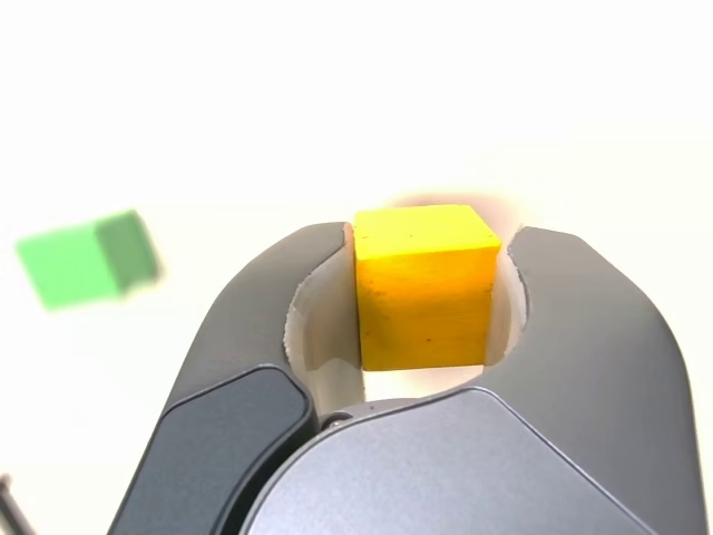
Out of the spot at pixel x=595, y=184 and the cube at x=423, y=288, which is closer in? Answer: Closer: the cube at x=423, y=288
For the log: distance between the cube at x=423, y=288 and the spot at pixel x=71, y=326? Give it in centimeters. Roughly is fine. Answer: I get 23 centimeters.
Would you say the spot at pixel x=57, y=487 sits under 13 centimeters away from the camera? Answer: no
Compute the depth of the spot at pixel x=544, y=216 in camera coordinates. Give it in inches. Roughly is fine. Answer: The camera is 9 inches from the spot at pixel x=544, y=216.
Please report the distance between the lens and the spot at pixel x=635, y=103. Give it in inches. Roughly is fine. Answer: The spot at pixel x=635, y=103 sits about 8 inches away.
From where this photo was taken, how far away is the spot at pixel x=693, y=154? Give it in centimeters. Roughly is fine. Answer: That's 21 centimeters.
